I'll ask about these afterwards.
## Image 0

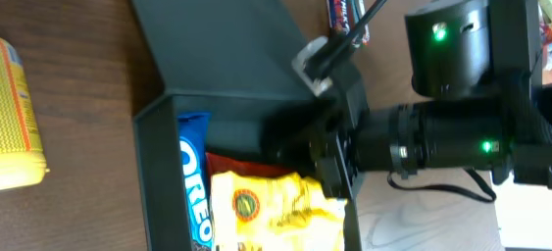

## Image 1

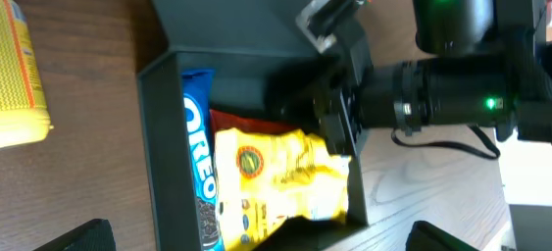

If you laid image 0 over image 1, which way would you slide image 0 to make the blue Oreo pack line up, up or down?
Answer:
up
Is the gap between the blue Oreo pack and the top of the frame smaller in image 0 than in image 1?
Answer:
no
